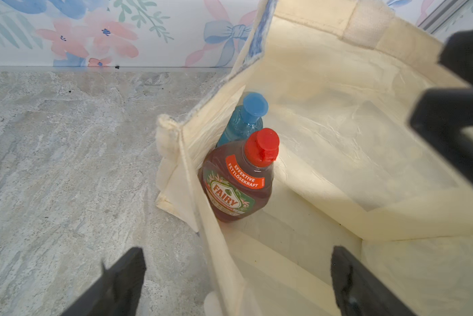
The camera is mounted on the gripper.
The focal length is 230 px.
1. Do I correct left or right to get aligned with the red cap?
right
2. Follow the gripper's pointing line: does it get within 0.66 inches of the blue bottle at (244, 123)? Write 1 for yes and 0 for no.
0
3. How close are the fingertips to the dark red-capped dish soap bottle at (235, 172), distance-wise?
5.1 inches
4. How far forward, along the gripper's axis, is the red cap from the tips of the jaws?
4.1 inches
5. How far ahead of the fingertips, in the direction they point, is the blue bottle at (244, 123)?
7.1 inches
